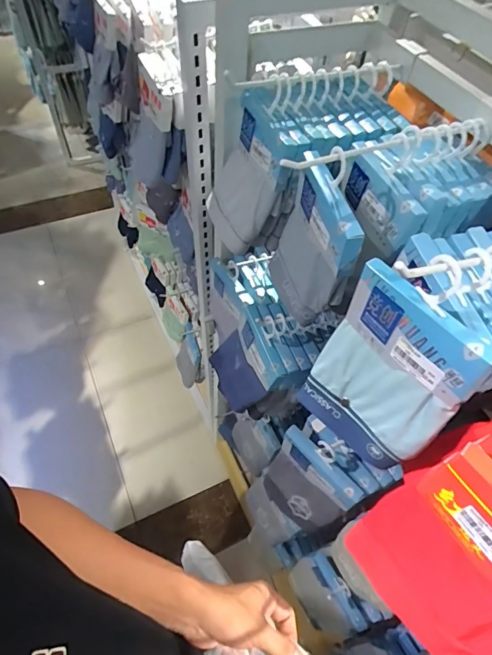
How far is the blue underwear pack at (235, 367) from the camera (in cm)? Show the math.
Edge pixels: (221, 344), (250, 406)
Actual size ~ 11.2 cm
Size in pixels = sqrt((250 - 221)**2 + (406 - 344)**2) = 68 px
Focal length ~ 420 px
Depth = focal length * actual size / size in pixels = 420 * 11.2 / 68 = 69.2 cm
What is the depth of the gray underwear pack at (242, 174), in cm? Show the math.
Edge pixels: (265, 100), (217, 235)
Actual size ~ 18.7 cm
Size in pixels = sqrt((265 - 217)**2 + (235 - 100)**2) = 143 px
Depth = focal length * actual size / size in pixels = 420 * 18.7 / 143 = 54.9 cm
